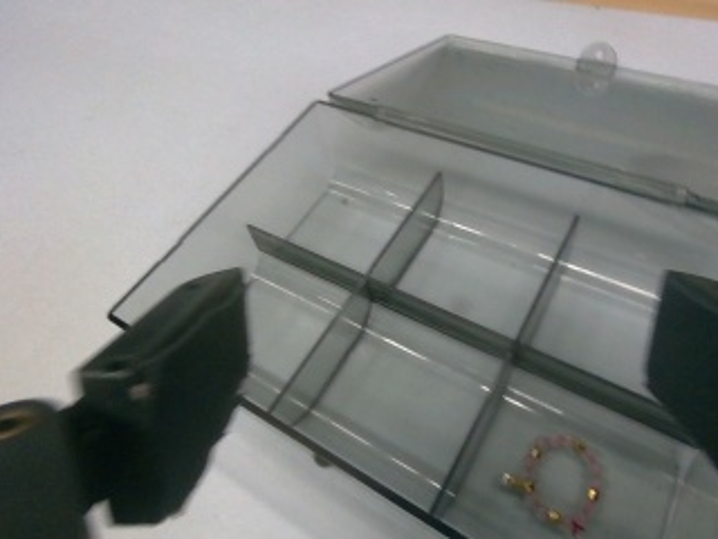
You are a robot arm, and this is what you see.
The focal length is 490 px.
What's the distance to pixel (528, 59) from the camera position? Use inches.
10.8 inches
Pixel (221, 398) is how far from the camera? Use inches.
3.1 inches
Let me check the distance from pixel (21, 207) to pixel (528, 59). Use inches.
11.7 inches
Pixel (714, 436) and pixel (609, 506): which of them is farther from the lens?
pixel (609, 506)
